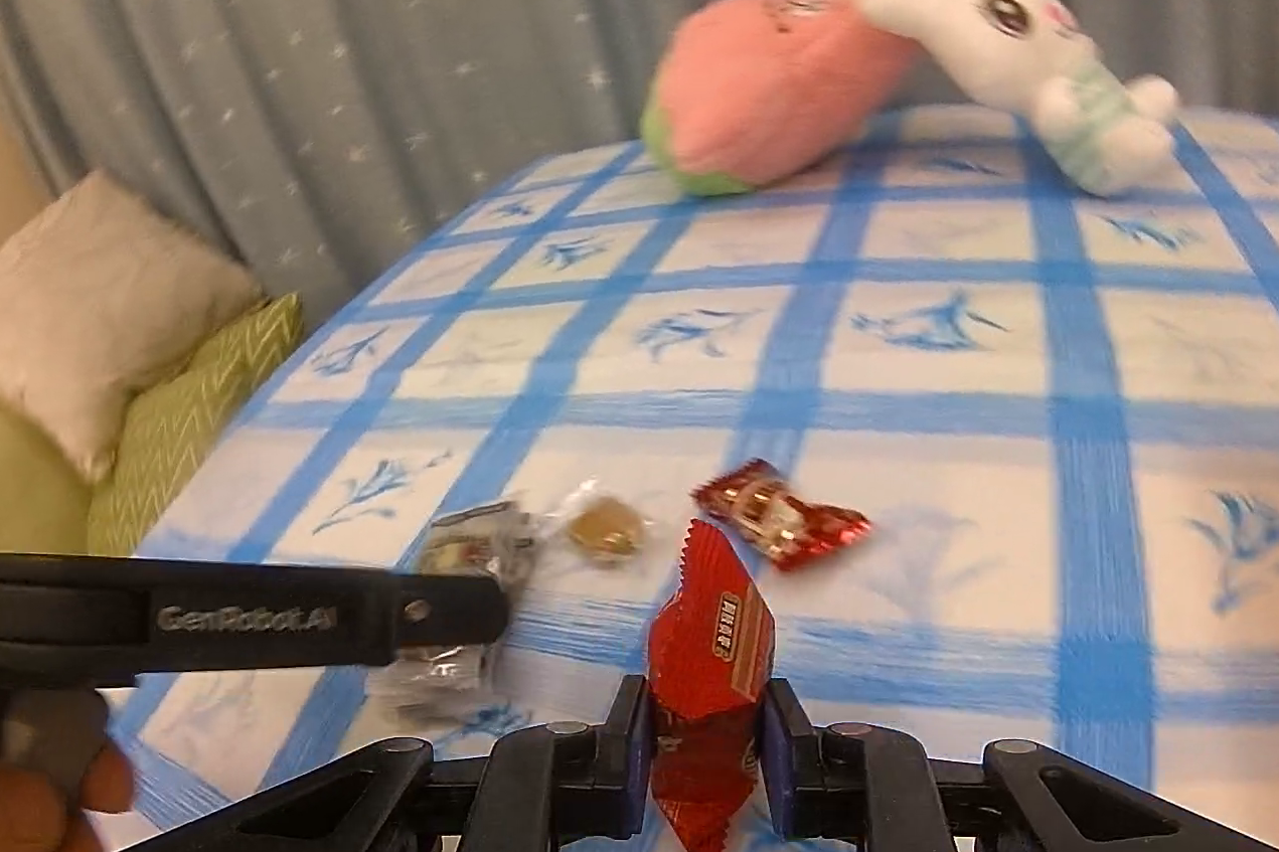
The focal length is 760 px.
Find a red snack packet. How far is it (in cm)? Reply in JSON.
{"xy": [714, 630], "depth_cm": 13.0}
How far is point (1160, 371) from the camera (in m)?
0.25
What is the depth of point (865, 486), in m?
0.25
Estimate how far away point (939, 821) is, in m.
0.07
